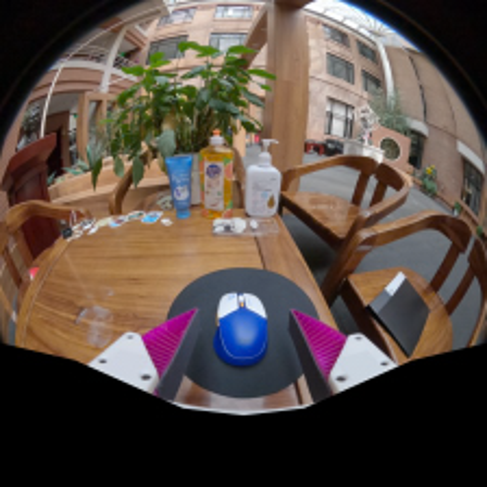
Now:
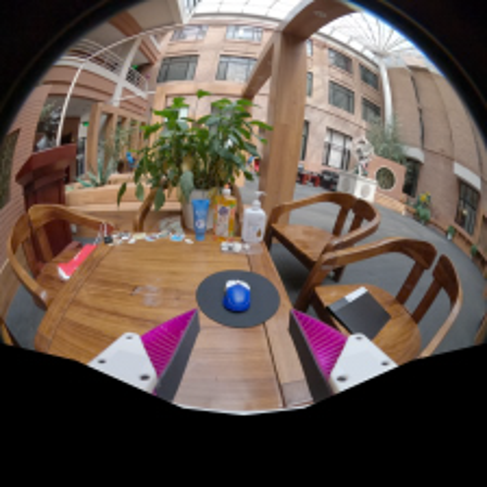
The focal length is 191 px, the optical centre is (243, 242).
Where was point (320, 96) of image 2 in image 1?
[318, 67]
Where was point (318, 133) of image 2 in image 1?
[319, 103]
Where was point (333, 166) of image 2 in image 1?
[336, 135]
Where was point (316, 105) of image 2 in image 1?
[314, 75]
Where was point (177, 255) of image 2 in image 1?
[145, 246]
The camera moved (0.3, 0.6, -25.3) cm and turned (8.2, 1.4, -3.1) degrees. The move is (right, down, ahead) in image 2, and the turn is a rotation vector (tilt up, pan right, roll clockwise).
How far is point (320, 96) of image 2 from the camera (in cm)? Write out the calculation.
Same point in image 1: (318, 67)
Lens distortion: too large to triangulate
Depth: about 545.2 cm
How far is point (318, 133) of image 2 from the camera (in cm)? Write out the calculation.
Same point in image 1: (319, 103)
Lens distortion: too large to triangulate
Depth: about 625.7 cm
